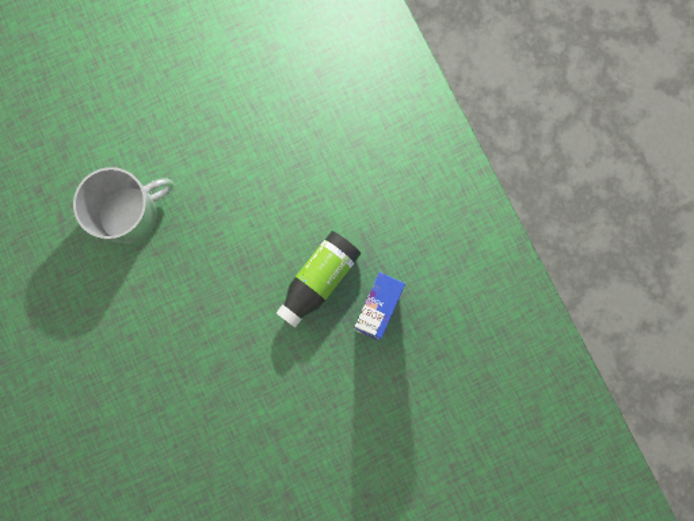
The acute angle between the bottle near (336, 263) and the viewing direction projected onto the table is 39°.
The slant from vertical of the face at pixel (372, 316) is 90°.
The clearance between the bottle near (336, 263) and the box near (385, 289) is 0.035 m.
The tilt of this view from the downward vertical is 8°.
